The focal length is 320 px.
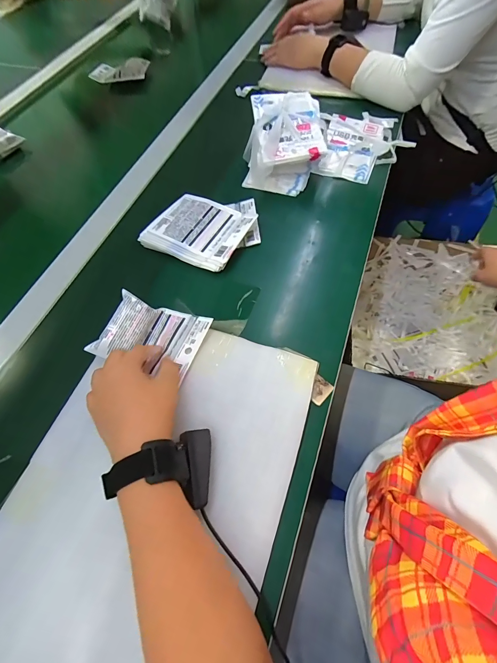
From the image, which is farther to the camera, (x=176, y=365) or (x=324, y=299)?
(x=324, y=299)

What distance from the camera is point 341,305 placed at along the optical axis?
1.363 feet

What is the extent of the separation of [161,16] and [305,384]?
1.10m

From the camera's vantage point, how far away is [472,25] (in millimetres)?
518

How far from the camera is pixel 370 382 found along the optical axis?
53.8cm

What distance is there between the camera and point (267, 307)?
0.43 meters

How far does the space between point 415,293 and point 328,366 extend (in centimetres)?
83.4

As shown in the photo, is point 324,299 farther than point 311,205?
No

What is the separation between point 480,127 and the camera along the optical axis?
2.255 ft

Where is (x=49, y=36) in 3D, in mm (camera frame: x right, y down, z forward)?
(-671, -995, 1066)

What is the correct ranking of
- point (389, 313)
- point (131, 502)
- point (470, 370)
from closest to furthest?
point (131, 502) < point (470, 370) < point (389, 313)

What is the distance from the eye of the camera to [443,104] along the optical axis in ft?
2.34

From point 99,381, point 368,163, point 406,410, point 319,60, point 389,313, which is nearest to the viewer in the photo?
point 99,381

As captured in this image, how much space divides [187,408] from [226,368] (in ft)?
0.21

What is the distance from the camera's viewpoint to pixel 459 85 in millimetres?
666

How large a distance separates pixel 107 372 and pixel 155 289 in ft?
0.51

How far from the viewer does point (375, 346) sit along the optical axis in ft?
3.29

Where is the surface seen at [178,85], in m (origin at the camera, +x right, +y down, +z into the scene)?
(-0.256, -0.896, 1.152)

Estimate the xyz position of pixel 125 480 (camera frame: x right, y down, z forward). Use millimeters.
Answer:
(-103, 124, 264)

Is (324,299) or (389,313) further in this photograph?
(389,313)

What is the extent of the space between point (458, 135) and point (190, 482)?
894mm

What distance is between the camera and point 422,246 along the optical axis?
34.85 inches

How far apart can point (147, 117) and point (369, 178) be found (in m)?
1.16
